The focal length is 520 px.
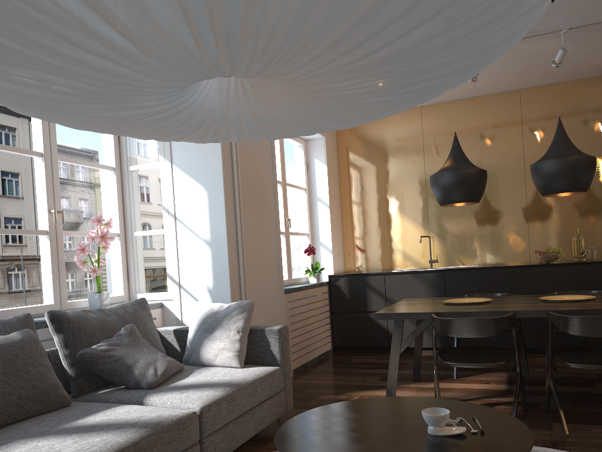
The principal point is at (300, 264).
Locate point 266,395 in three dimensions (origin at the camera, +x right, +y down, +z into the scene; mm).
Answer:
(-203, 772, 3074)

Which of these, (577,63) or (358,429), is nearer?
(358,429)

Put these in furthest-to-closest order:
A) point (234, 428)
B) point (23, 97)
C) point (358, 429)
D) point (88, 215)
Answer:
point (88, 215) > point (234, 428) > point (358, 429) > point (23, 97)

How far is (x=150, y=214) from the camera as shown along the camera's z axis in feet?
160

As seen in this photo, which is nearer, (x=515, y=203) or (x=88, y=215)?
(x=515, y=203)

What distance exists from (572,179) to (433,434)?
8.11 feet

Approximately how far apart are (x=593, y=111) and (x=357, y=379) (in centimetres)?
377

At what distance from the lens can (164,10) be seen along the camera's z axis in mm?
799

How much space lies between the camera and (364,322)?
572cm

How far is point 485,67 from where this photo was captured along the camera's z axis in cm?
132

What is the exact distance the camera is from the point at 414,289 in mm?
5506

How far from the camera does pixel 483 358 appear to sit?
10.6 ft

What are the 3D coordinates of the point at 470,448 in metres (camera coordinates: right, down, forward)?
(0.51, 0.55, 1.57)

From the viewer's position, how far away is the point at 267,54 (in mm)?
940

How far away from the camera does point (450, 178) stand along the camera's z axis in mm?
3705

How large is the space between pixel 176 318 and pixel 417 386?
1993mm

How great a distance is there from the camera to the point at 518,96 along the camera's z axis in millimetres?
5709

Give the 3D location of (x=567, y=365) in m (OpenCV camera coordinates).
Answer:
(1.52, 0.57, 2.96)

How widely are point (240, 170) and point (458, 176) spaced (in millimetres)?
1670

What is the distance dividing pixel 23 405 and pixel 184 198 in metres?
2.10

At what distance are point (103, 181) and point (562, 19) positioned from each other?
22.1 metres

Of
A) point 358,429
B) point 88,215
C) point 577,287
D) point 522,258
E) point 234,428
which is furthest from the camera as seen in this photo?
point 88,215

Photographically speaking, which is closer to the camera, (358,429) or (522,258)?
(358,429)
